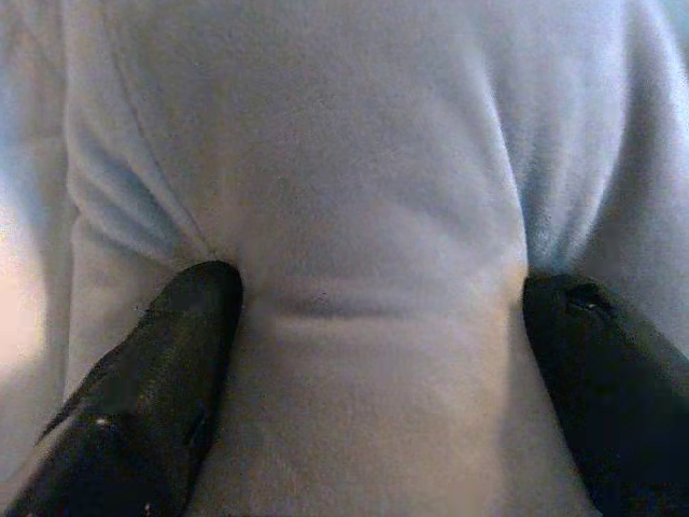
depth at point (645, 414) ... 6.3cm
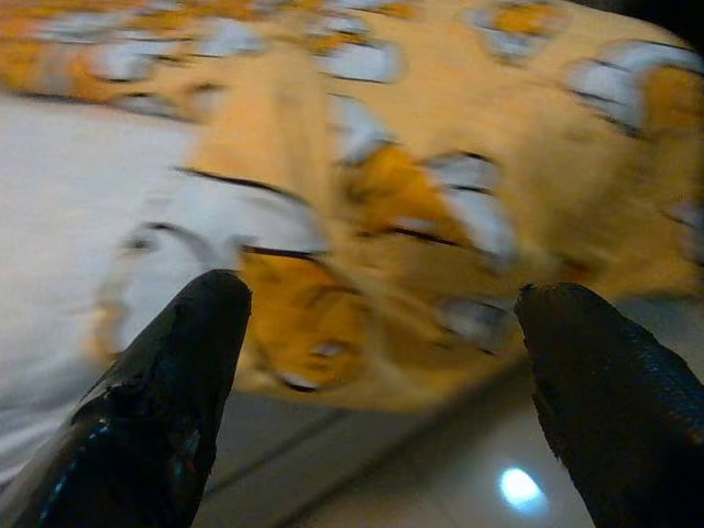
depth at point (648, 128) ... 59.5cm
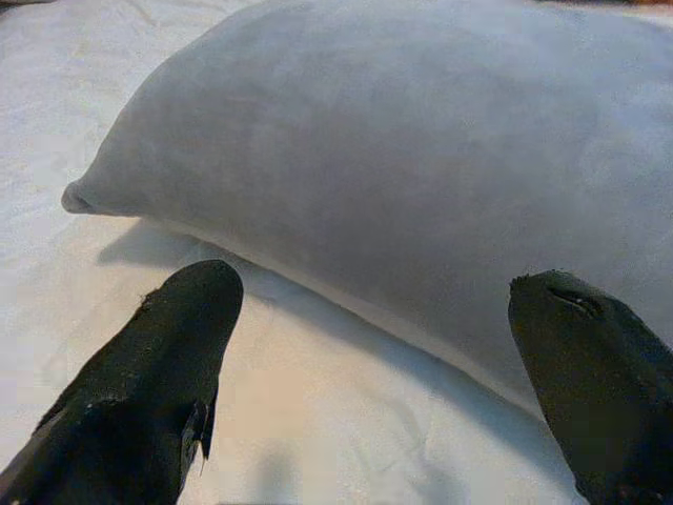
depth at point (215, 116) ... 21.7cm
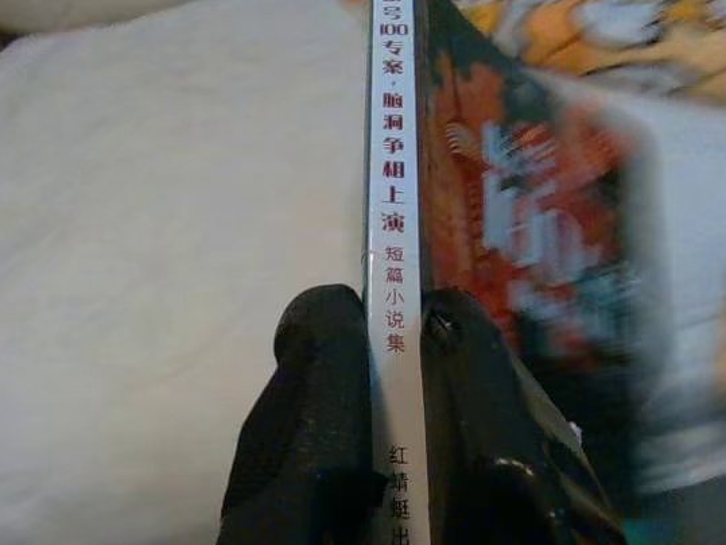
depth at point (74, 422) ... 36.7cm
